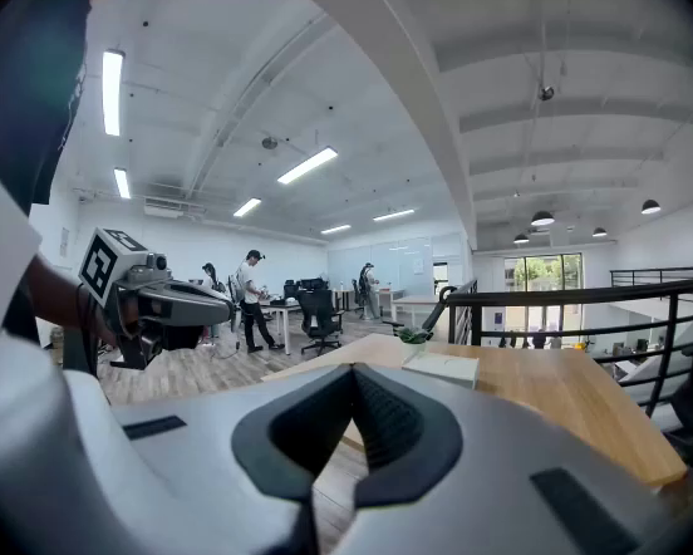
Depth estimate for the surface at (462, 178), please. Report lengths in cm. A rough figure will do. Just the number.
173
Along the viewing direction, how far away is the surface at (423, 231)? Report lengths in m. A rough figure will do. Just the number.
5.43
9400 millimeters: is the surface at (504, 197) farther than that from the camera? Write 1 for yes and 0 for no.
0
